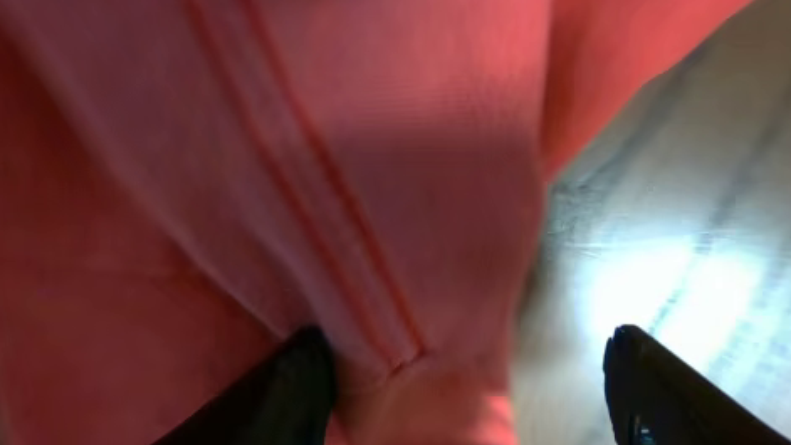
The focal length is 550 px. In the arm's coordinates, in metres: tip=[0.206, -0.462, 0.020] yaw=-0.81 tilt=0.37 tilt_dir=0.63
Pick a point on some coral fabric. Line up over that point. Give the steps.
Coral fabric: at (286, 59)
Going straight down, the gripper lands at: (463, 334)
Gap right in the picture ≈ -0.031 m
Gap up in the picture ≈ 0.050 m
Picture right, in the arm's axes = (cos(yaw), sin(yaw)) = (cos(-0.81), sin(-0.81)) = (0.689, -0.724)
Picture up, in the arm's axes = (-sin(yaw), cos(yaw)) = (0.724, 0.689)
Move = gap right * picture right + gap up * picture up = -0.031 * (0.689, -0.724) + 0.050 * (0.724, 0.689) = (0.015, 0.057) m
Goal = tip + move = (0.206, -0.462) + (0.015, 0.057) = (0.221, -0.405) m
Distance to move = sqrt(0.015^2 + 0.057^2) = 0.059 m
Lined up before moving (within 0.02 m)? 0.059 >= 0.02, so no
